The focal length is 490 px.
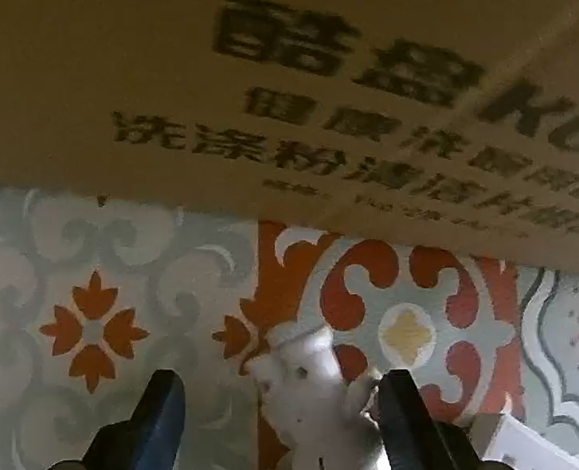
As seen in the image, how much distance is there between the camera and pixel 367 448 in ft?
0.35

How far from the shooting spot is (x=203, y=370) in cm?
12.8

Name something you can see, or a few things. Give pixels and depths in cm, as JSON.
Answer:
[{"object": "small white figurine keychain", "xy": [328, 434], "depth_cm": 11.2}]

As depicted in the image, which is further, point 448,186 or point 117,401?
point 117,401

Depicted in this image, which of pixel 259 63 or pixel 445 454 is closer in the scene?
pixel 259 63

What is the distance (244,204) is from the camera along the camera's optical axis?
12.3 cm

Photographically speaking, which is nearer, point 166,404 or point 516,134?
point 516,134

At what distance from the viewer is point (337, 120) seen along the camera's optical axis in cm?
7.4

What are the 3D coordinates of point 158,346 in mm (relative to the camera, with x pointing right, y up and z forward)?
(-35, -30, 126)

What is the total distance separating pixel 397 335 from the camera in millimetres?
143

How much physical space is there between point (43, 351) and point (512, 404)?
14.8 centimetres

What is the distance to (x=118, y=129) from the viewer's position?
0.08m

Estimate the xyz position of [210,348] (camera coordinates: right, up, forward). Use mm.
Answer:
(-21, -31, 130)

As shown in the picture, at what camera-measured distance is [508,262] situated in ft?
0.53

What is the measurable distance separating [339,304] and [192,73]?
0.09 m

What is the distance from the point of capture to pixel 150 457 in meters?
0.08

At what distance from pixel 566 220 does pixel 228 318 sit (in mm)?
92

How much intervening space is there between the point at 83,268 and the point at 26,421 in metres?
0.05
